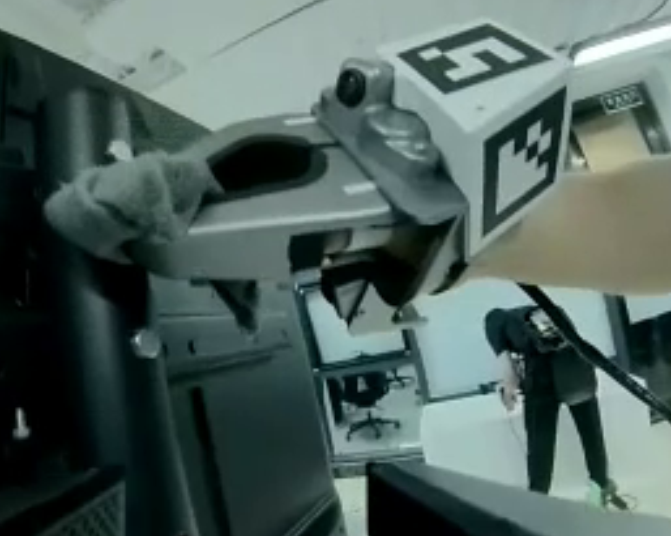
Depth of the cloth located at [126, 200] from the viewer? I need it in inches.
4.4
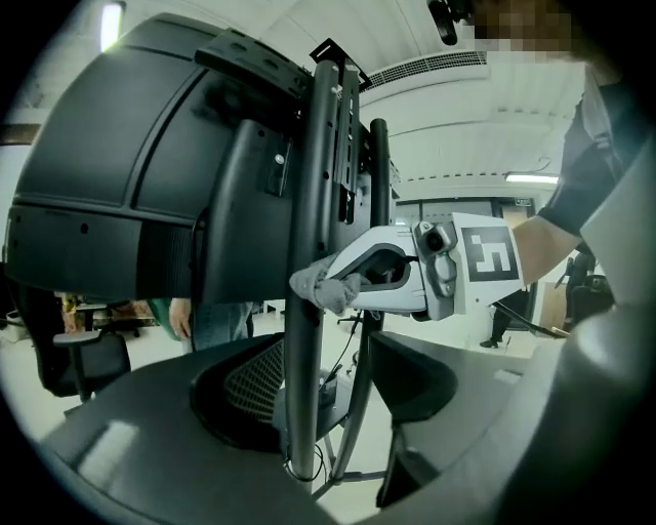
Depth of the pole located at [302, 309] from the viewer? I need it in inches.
6.8
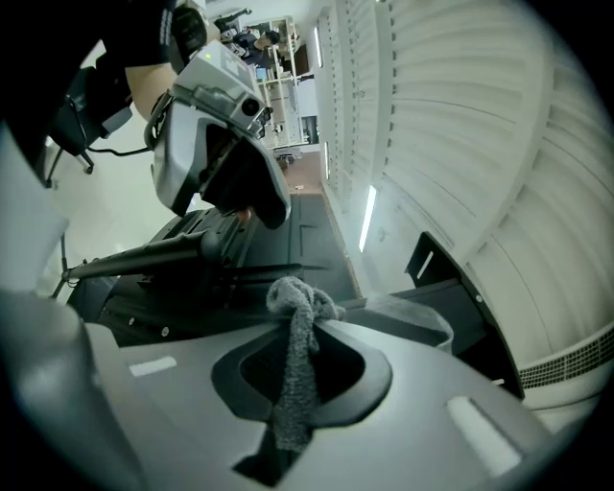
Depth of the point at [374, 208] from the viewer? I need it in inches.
68.0
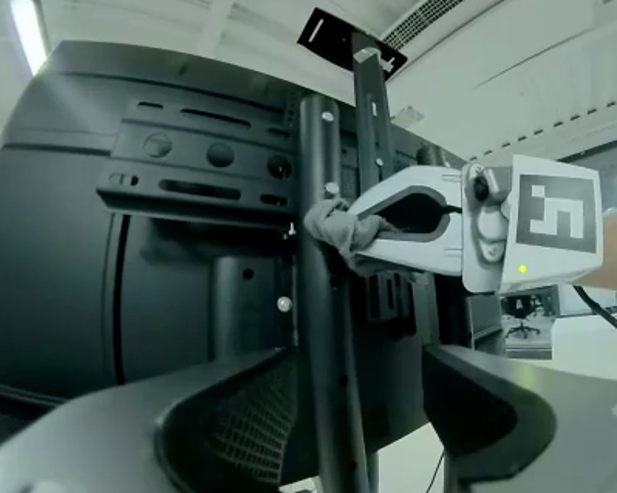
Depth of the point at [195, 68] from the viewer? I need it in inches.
13.9
